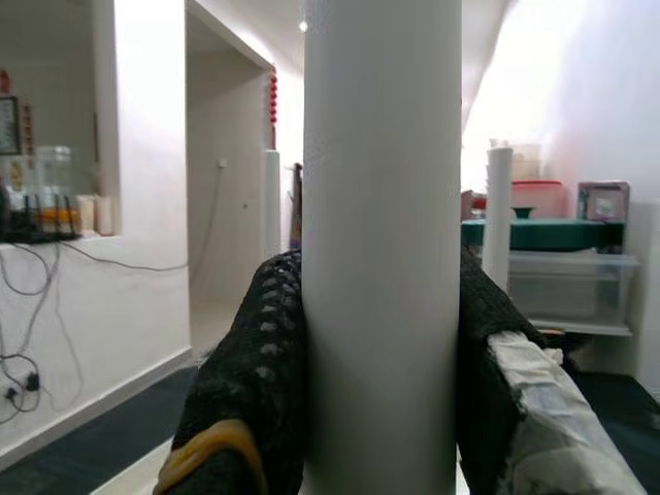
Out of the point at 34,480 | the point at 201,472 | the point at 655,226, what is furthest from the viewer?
the point at 655,226

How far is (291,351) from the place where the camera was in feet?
0.21

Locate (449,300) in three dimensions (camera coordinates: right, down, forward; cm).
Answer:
(1.9, 1.0, 6.9)

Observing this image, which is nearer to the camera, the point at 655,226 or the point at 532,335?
the point at 532,335

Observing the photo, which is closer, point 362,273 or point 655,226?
point 362,273

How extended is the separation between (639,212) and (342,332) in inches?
36.02

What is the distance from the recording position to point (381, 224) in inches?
2.55

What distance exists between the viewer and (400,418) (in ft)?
0.22

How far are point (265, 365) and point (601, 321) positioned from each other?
0.93 m

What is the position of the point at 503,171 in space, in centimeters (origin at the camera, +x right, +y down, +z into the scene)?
(17.6, -7.2, 42.3)

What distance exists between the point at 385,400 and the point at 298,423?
14 mm

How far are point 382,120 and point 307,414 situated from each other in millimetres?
49

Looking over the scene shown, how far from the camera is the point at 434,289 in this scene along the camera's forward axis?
6.7 cm

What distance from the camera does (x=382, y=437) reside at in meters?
0.07

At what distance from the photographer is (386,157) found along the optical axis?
64 millimetres

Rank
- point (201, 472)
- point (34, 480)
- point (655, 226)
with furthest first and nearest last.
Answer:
point (655, 226)
point (34, 480)
point (201, 472)

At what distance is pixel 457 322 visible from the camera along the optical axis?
7.1cm

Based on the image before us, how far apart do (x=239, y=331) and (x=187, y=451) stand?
0.058 feet

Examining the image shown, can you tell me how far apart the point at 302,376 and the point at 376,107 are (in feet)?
0.14

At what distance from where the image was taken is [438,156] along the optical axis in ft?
0.22

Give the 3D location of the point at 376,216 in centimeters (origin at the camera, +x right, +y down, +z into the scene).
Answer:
(0.7, -0.4, 6.5)

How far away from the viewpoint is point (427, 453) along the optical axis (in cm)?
6.9

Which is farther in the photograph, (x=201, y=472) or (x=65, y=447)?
(x=65, y=447)
